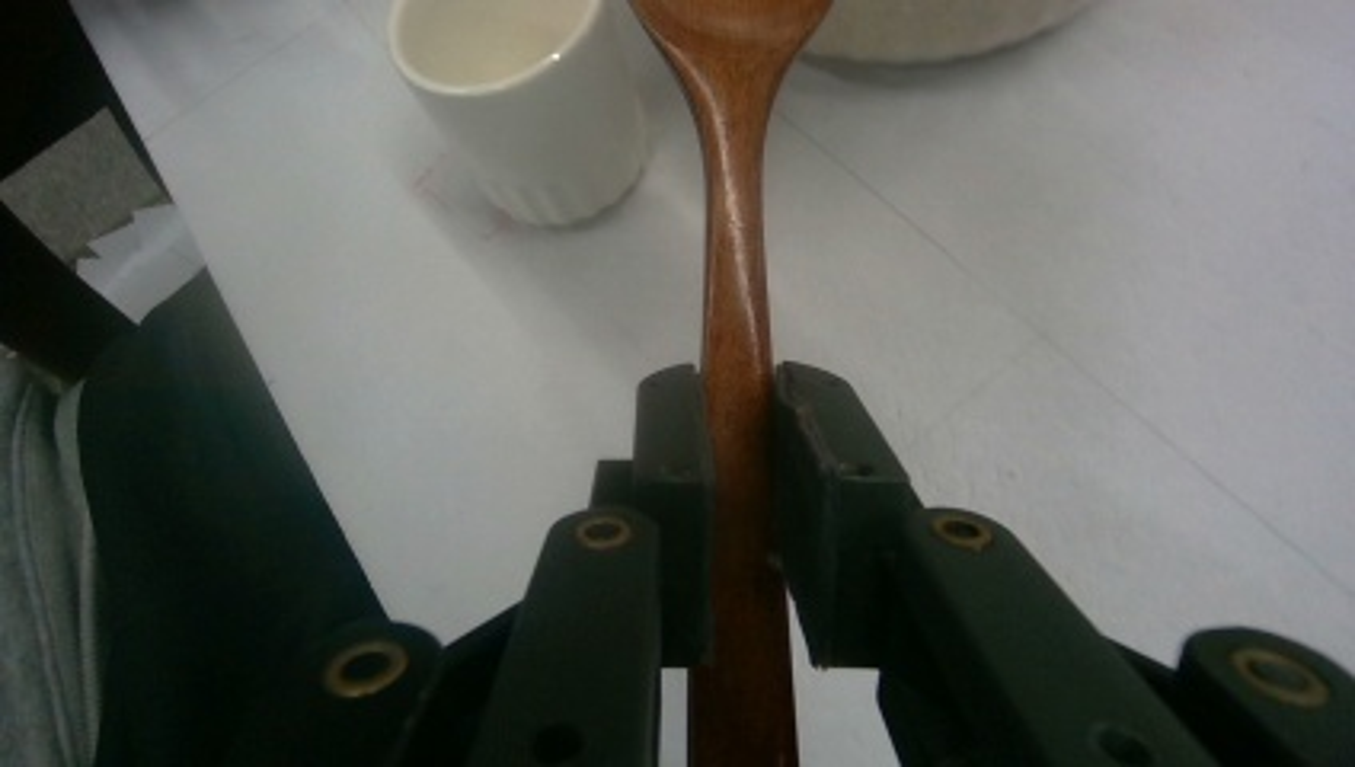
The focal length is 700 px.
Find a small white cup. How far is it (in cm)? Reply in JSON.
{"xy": [496, 94], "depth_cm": 18.0}
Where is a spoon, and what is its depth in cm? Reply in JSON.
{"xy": [736, 714], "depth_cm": 8.6}
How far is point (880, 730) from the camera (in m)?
0.170
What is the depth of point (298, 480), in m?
0.296
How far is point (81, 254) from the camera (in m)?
1.007
